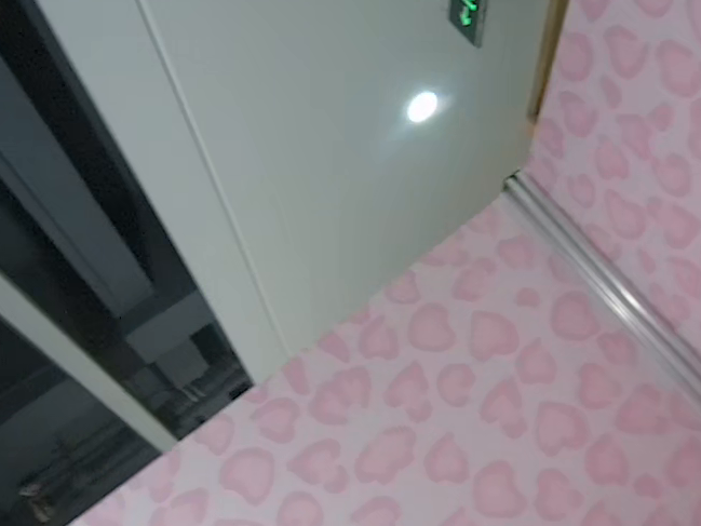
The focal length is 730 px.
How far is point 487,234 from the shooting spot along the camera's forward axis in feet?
3.455

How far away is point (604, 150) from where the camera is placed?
0.882 meters

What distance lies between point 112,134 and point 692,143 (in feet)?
5.472

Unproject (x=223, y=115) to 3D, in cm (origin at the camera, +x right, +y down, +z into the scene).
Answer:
(-35.7, -39.5, 226.4)

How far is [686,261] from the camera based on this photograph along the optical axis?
849mm

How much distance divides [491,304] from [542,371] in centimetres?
11.5

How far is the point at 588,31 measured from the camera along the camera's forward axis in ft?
2.675

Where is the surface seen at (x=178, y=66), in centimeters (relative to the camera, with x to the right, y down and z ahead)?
(-43.5, -47.2, 205.1)

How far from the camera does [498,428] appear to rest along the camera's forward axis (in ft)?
3.048

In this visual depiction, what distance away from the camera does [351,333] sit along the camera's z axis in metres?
1.010

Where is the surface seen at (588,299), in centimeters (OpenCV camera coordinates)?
(34.0, 5.0, 99.1)

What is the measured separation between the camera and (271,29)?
7.057 feet

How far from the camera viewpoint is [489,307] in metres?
1.005

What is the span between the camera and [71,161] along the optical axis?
8.810 feet
